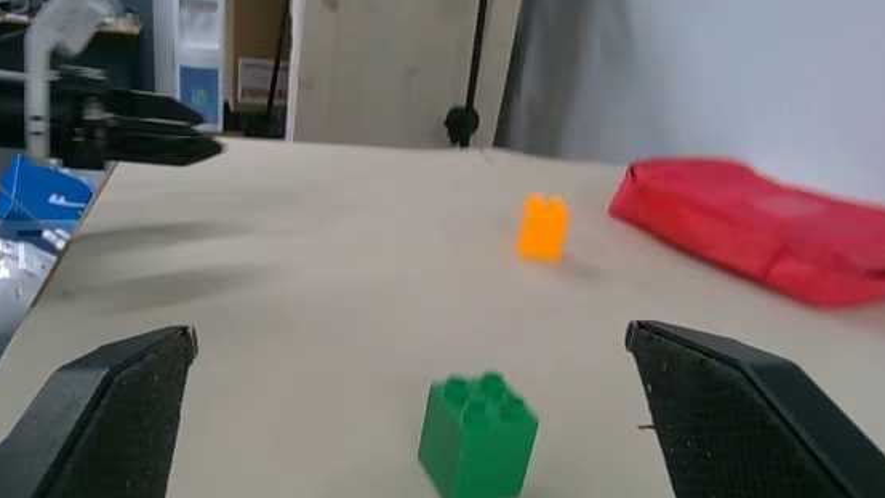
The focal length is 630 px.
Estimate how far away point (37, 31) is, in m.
0.344
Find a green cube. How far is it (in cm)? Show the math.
Location: (479, 431)
Edge pixels: (423, 431), (530, 451)
Span in pixels = √((530 - 423)² + (451 - 431)²) = 109 px
Real span ≈ 4.2 cm
Depth = focal length × real span / span in pixels = 630 × 4.2 / 109 = 24.3 cm
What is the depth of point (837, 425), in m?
0.066
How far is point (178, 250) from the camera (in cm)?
41.4
